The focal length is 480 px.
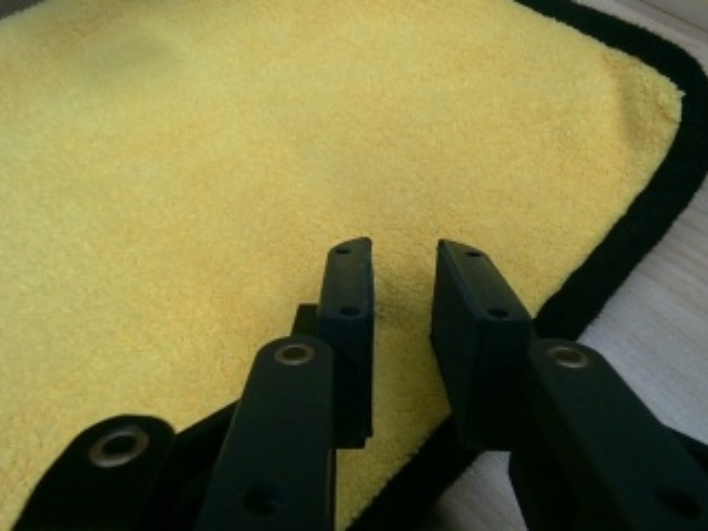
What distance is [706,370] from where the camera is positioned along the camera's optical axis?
4.07 inches

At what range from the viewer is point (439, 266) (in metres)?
0.092

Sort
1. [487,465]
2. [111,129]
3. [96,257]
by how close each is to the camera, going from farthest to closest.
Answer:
[111,129] → [96,257] → [487,465]

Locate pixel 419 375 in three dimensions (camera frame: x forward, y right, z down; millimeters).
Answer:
(93, 13, 21)

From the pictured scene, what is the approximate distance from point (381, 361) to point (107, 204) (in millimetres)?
81

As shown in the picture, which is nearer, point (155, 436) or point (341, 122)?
point (155, 436)

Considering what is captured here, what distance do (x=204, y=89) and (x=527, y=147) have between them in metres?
0.096

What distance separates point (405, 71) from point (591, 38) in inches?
2.25

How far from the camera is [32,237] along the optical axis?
11.8cm

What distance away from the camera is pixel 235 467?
1.90 inches

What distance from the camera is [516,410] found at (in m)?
0.073

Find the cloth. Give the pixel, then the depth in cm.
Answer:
[171, 167], 12.8 cm

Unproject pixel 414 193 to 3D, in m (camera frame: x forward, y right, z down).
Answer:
(0.113, 0.014, -0.017)

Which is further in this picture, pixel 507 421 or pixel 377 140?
pixel 377 140

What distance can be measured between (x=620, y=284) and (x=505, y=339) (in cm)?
5.5

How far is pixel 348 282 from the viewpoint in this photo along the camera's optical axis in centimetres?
8.1

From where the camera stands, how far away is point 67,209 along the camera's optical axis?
0.402 feet

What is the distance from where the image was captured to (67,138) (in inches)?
5.49
